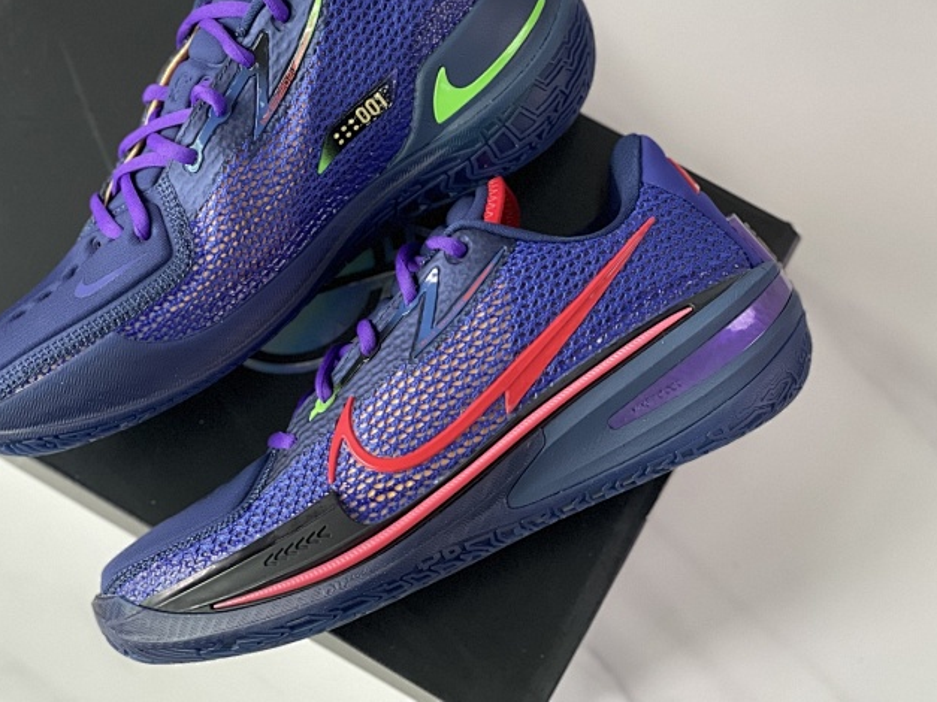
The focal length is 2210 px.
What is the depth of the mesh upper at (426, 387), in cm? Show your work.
Edge pixels: (101, 585), (776, 263)
Physical size: about 29.9 cm
Size in the image = sqrt((776 - 101)^2 + (585 - 263)^2) = 748 px
Distance from the camera = focal length * physical size / size in the image = 2210 * 29.9 / 748 = 88.3 cm
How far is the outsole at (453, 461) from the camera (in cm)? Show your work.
Edge pixels: (93, 609), (786, 281)
Physical size: about 30.3 cm
Size in the image = sqrt((786 - 93)^2 + (609 - 281)^2) = 767 px
Distance from the camera = focal length * physical size / size in the image = 2210 * 30.3 / 767 = 87.3 cm
